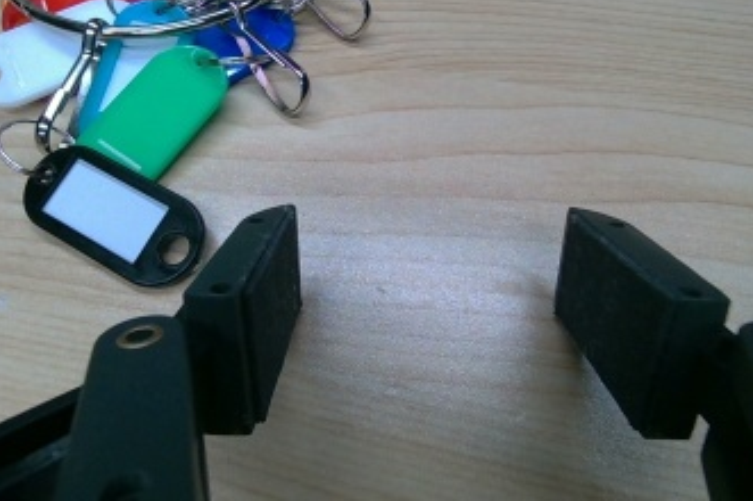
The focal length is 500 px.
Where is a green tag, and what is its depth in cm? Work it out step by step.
Location: (146, 128)
Endpoints: (115, 160), (213, 56)
Span in pixels = sqrt((213 - 115)**2 + (160 - 56)**2) = 143 px
Actual span ~ 3.6 cm
Depth = focal length * actual span / span in pixels = 500 * 3.6 / 143 = 12.6 cm
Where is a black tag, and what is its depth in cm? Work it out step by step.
Location: (110, 210)
Endpoints: (92, 256), (139, 175)
Span in pixels = sqrt((139 - 92)**2 + (256 - 175)**2) = 94 px
Actual span ~ 2.1 cm
Depth = focal length * actual span / span in pixels = 500 * 2.1 / 94 = 11.2 cm
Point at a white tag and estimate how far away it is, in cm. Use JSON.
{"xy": [19, 62], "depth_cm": 13.0}
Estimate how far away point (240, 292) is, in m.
0.07
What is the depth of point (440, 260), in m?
0.11
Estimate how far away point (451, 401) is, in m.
0.10
